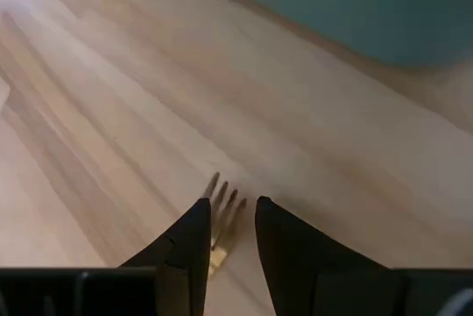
Robot self-check: advance 2 centimetres in gripper direction; still short of the teal bin near 406,32? Return a boolean. False
Quick one: lateral offset from the jaws to the teal bin near 406,32, in centimetres? Positive means left. -5.7
